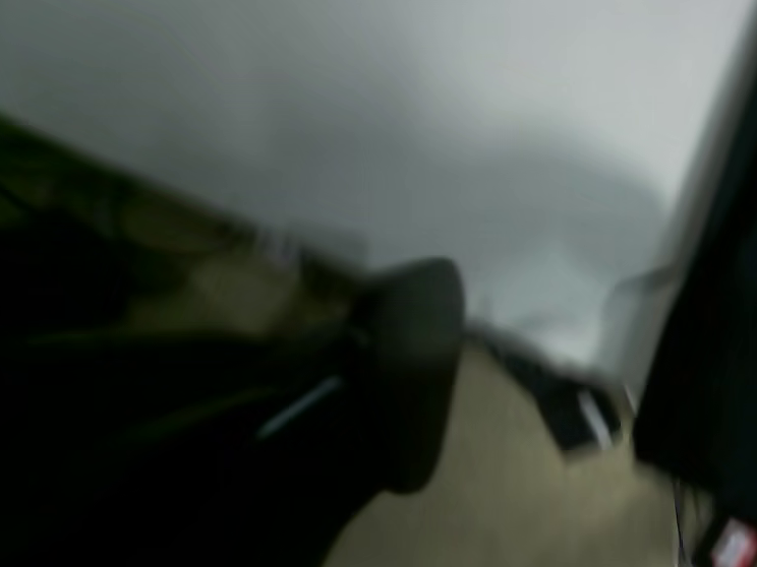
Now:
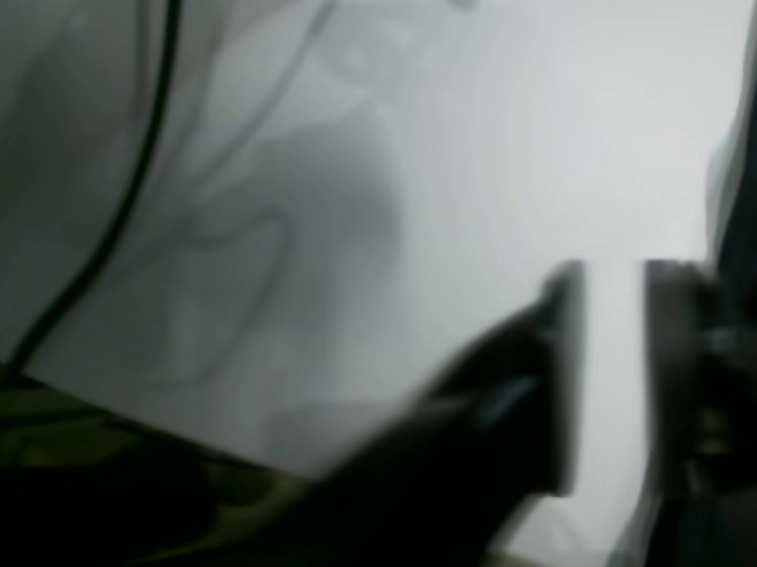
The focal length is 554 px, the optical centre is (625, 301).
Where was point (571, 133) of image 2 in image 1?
out of view
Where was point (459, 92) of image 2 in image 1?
out of view
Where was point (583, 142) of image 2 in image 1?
out of view
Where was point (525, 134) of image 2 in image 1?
out of view
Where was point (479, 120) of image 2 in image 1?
out of view
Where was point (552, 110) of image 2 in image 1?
out of view
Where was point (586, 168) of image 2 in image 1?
out of view
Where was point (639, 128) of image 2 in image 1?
out of view
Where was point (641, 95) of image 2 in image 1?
out of view
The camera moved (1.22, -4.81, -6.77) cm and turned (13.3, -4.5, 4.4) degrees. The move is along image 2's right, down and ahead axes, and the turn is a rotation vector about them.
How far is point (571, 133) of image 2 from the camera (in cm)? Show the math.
In image 1: out of view, so can't triangulate
Depth by eye ≈ 21.7 cm
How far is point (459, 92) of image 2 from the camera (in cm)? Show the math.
In image 1: out of view, so can't triangulate
Depth by eye ≈ 22.0 cm
